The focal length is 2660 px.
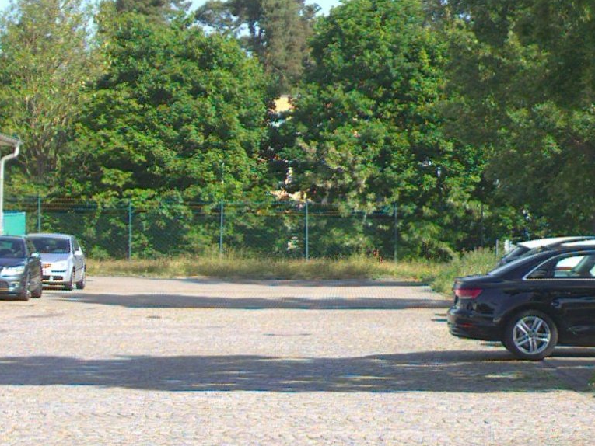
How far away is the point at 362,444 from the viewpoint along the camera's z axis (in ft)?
65.2

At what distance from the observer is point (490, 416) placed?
911 inches

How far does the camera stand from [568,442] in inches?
794

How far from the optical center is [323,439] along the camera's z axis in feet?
66.5

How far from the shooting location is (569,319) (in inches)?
1316

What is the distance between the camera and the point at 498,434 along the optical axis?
68.2ft

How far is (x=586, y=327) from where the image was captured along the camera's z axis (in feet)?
110
